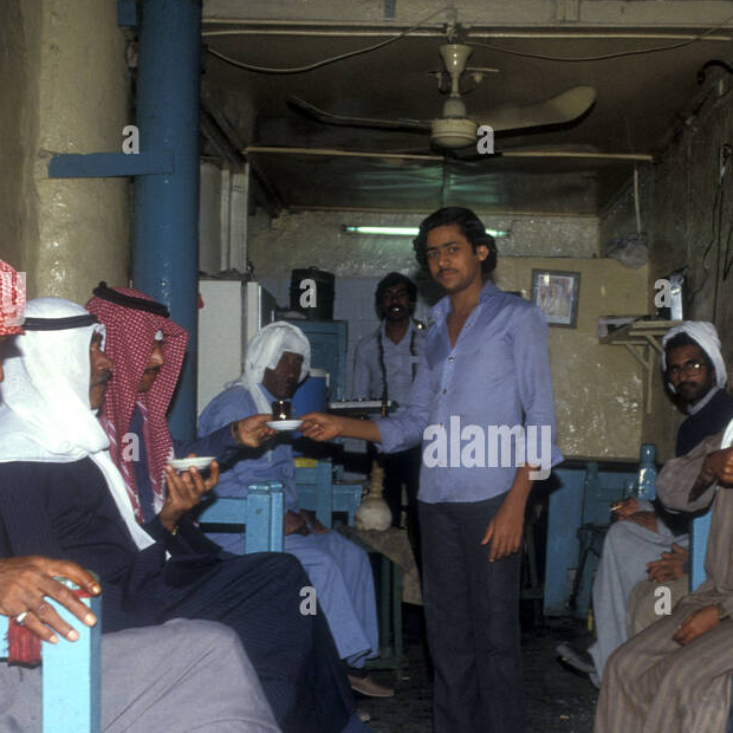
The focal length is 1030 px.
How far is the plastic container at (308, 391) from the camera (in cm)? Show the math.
Edge pixels: (312, 372), (312, 412)
Real size ≈ 25.0 cm
Size in the image = 412 − 372 = 40 px
Distance = focal length × real size / size in the image = 1030 × 25.0 / 40 = 643.8 cm
